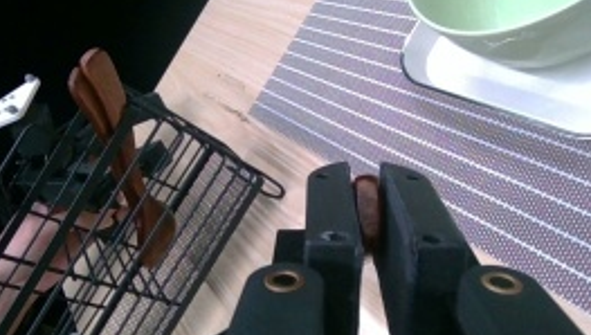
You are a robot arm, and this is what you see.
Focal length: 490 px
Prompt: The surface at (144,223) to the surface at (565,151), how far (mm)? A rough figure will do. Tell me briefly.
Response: Estimated: 260 millimeters.

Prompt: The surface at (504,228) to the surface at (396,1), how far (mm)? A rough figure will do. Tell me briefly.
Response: Estimated: 194 millimeters.

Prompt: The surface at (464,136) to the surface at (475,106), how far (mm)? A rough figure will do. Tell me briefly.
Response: Estimated: 18 millimeters.

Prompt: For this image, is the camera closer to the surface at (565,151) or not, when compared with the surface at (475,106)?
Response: yes

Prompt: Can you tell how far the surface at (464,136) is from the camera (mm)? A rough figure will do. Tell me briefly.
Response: Approximately 271 millimeters.

